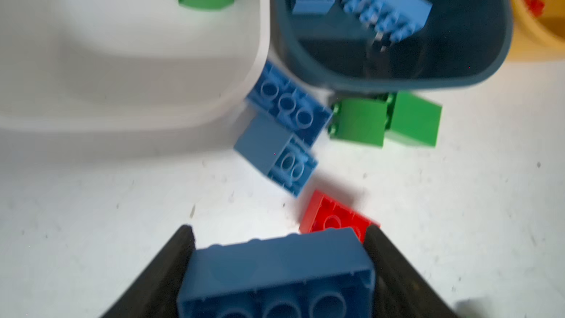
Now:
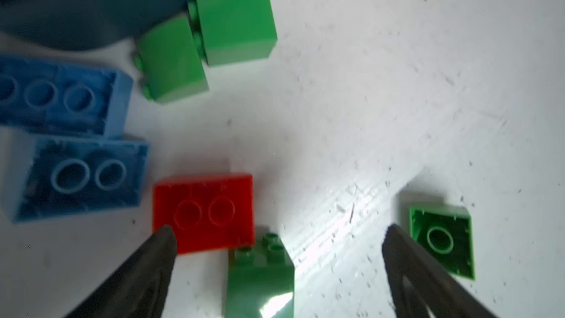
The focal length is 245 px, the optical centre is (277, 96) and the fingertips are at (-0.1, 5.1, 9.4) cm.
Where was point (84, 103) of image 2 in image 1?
[305, 121]
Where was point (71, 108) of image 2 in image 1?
[298, 120]
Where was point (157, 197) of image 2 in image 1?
[321, 203]
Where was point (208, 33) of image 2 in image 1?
[395, 119]
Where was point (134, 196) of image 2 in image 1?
[298, 191]
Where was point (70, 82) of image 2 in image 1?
[302, 103]
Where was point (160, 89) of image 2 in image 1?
[343, 133]
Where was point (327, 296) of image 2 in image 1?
out of view
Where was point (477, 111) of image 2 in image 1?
[547, 279]
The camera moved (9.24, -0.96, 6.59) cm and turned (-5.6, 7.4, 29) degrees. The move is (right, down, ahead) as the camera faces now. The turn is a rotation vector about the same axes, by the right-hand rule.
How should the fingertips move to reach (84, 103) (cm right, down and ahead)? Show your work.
In image 1: (305, 121)
Lens distortion: small
Without the rotation = (305, 121) rotated by (5.6, -7.4, -29) degrees = (277, 89)
Disparity in x = 277 − 84 = 193 px
Pixels from centre = 277 − 277 = 0 px
Depth = (focal length × move right − pixels from centre × move ahead) ÷ disparity = (245 × 9.24 − 0 × 6.59) ÷ 193 = (2263.8 − 0) ÷ 193 = 2263.8 ÷ 193 = 11.7 cm
Right of the camera = (x − centre x) × depth ÷ focal length = (84 − 277) × 11.7 ÷ 245 = -9.2 cm
Down from the camera = (y − centre y) × depth ÷ focal length = (103 − 96) × 11.7 ÷ 245 = 0.3 cm
Offset = (right, down, depth) − fingertips = (-9.2, 0.3, 11.7) − (-0.1, 5.1, 9.4) = (-9.1, -4.8, 2.3) cm
If I closed now, would that point be between the fingertips? no
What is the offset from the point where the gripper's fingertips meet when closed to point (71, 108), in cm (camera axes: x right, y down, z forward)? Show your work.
In image 1: (298, 120)
Lens distortion: small
Without the rotation = (298, 120) rotated by (5.6, -7.4, -29) degrees = (271, 92)
Disparity in x = 271 − 71 = 200 px
Pixels from centre = 271 − 277 = -6 px
Depth = (focal length × move right − pixels from centre × move ahead) ÷ disparity = (245 × 9.24 − (-6) × 6.59) ÷ 200 = (2263.8 − (-39.54)) ÷ 200 = 2303.34 ÷ 200 = 11.5 cm
Right of the camera = (x − centre x) × depth ÷ focal length = (71 − 277) × 11.5 ÷ 245 = -9.7 cm
Down from the camera = (y − centre y) × depth ÷ focal length = (108 − 96) × 11.5 ÷ 245 = 0.6 cm
Offset = (right, down, depth) − fingertips = (-9.7, 0.6, 11.5) − (-0.1, 5.1, 9.4) = (-9.6, -4.5, 2.1) cm
If I closed now, would that point be between the fingertips? no
